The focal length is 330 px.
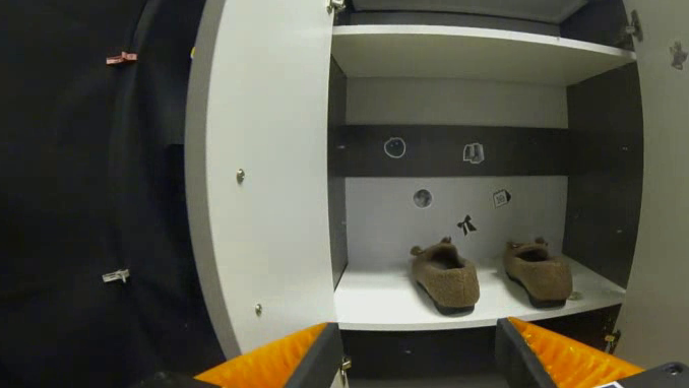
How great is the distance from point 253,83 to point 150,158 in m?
0.832

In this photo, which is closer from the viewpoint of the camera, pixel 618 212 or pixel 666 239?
pixel 666 239

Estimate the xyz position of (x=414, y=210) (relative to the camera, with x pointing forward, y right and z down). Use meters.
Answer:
(0.661, 0.143, 0.040)

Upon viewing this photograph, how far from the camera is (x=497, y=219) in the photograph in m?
0.642

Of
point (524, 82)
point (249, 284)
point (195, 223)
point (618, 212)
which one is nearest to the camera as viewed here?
point (195, 223)

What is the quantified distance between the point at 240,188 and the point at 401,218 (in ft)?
1.672

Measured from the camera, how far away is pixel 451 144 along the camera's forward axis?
2.078 ft

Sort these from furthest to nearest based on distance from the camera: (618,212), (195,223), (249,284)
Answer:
(618,212), (249,284), (195,223)

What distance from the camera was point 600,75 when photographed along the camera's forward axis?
1.422 ft

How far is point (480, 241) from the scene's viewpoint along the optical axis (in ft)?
2.143

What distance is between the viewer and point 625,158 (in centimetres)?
38.4

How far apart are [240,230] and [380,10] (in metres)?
0.648

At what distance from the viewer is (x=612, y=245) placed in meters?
0.422

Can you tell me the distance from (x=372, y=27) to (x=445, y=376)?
675mm

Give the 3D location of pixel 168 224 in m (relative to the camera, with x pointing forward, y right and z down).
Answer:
(0.877, -0.539, 0.112)

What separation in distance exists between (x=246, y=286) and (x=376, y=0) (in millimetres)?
646

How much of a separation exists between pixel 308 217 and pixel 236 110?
0.584 feet

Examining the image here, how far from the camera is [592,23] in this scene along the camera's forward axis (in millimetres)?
411

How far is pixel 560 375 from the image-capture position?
76 mm

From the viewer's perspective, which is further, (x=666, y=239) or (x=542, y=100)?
(x=542, y=100)

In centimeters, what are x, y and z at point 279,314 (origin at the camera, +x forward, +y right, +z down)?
(24.4, -5.6, 10.9)

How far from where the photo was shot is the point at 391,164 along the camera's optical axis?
65.3cm

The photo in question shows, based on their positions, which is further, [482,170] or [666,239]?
[482,170]
